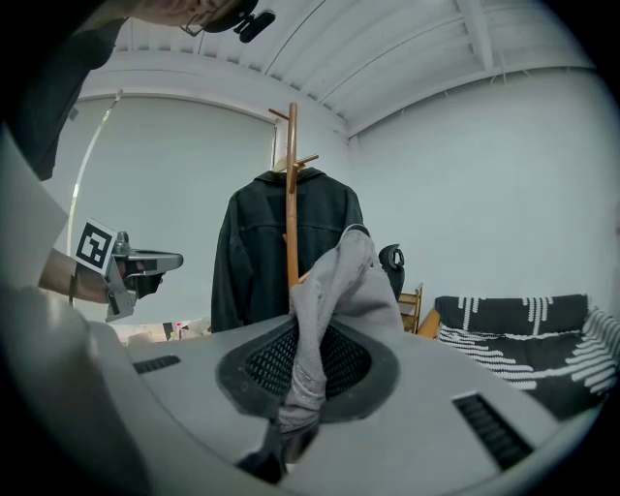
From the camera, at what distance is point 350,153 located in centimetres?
205.7

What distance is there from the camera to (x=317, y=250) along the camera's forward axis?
46.5 cm

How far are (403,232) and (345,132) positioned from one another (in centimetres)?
171.3

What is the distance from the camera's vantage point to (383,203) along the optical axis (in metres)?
1.738

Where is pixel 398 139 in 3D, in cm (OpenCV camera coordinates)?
(113.2, -135.5, 147.0)

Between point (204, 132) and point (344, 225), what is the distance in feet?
5.439

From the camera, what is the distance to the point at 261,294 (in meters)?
0.453

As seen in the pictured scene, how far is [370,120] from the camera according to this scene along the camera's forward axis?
159.9cm

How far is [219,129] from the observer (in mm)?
1125

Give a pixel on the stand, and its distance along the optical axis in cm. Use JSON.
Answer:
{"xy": [292, 194], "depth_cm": 45.1}

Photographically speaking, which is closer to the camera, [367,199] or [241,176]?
[241,176]

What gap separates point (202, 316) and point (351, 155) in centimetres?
274.8

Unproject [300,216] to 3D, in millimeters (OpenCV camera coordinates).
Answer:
(-31, -91, 468)

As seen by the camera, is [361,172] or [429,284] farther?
[361,172]

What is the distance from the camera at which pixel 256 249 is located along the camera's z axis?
18.29 inches

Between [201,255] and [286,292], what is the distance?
1022mm

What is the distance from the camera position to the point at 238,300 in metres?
0.443

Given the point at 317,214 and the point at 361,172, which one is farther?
the point at 361,172
